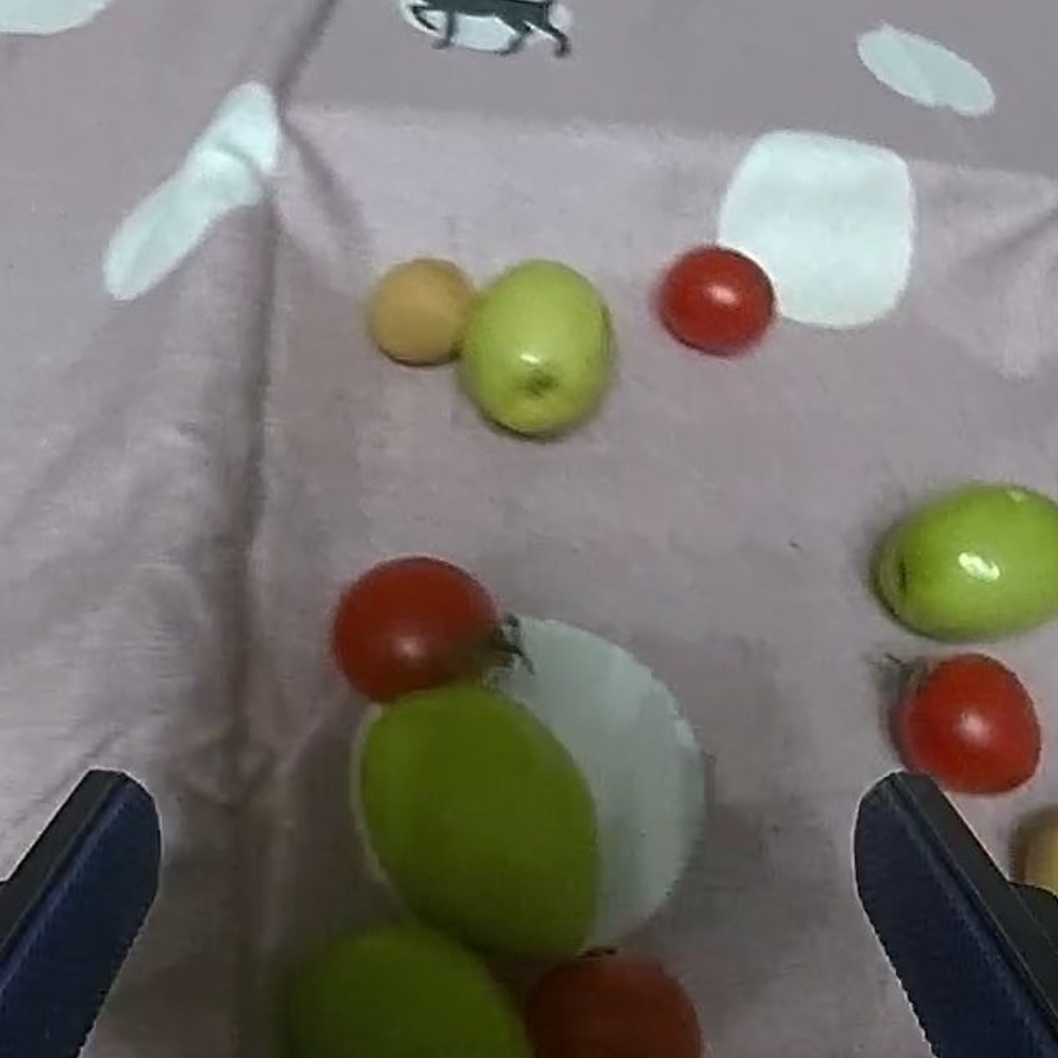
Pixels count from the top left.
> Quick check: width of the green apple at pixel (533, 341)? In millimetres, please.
Around 35 millimetres, I'd say.
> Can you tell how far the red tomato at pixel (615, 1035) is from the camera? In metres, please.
I'd estimate 0.140 metres.
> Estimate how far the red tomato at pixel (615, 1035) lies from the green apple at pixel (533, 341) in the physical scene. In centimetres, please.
Straight line: 14.4 centimetres.
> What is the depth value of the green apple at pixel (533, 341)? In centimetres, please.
It's about 22.4 centimetres away.
